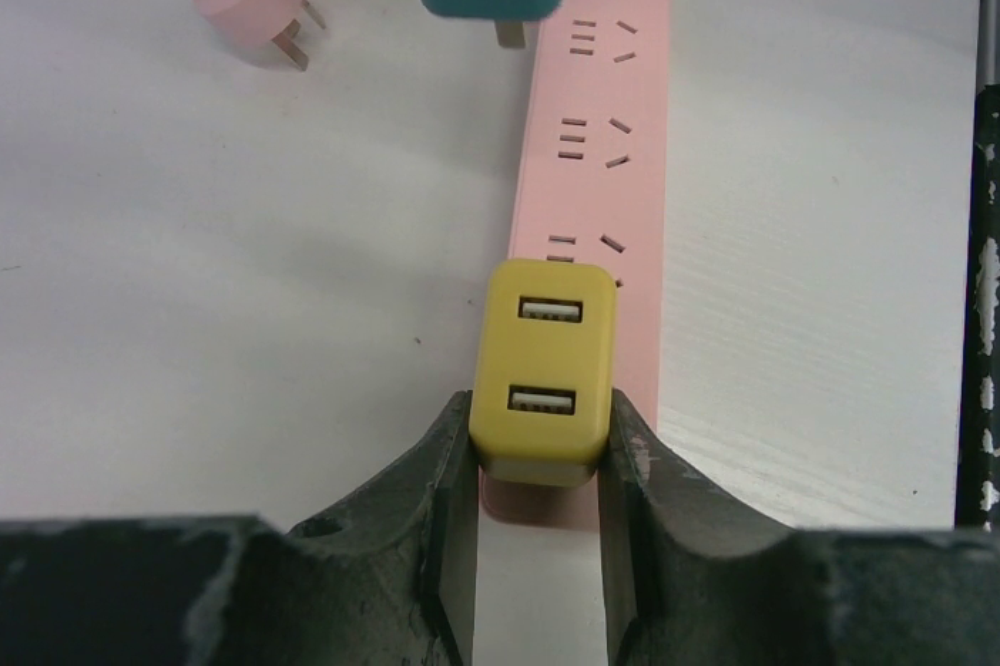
Which direction, right or left, is a sideways-moving arm going if it passes over the yellow plug @ column 543, row 377 before the pink three-pin plug @ column 250, row 10?
Answer: Left.
If a tape measure were stretched from the pink three-pin plug @ column 250, row 10 to the yellow plug @ column 543, row 377, which way would it unroll in the image, left or right?
Answer: Right.
If this photo were flipped upside down, would the yellow plug @ column 543, row 377 appear above the pink three-pin plug @ column 250, row 10?
Answer: Yes.
Someone ordered these by distance from the lens, farthest first: the yellow plug @ column 543, row 377, then the pink three-pin plug @ column 250, row 10. Is that correct or wrong?
Answer: Wrong.
Compared with the pink three-pin plug @ column 250, row 10, does the yellow plug @ column 543, row 377 need the focus ring turned more toward minimum focus?
Answer: Yes.
